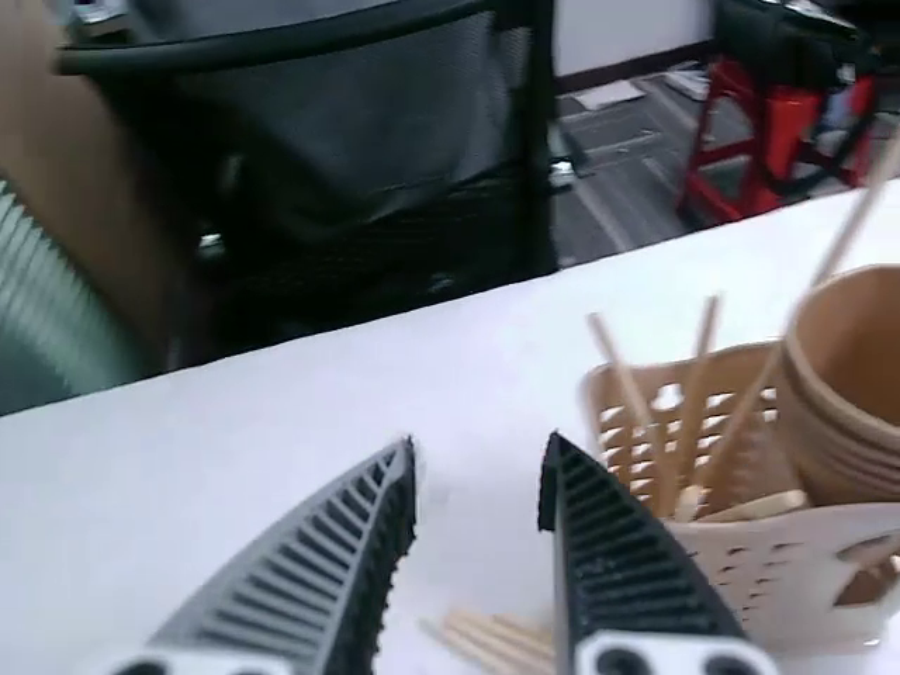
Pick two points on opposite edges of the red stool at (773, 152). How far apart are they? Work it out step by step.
Physical span ≈ 29.4 cm
Edges: (697, 134), (819, 164)
Span in pixels = √((819 − 697)² + (164 − 134)²) = 126 px
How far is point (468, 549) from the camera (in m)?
0.386
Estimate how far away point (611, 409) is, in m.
0.277
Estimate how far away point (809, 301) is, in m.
0.222
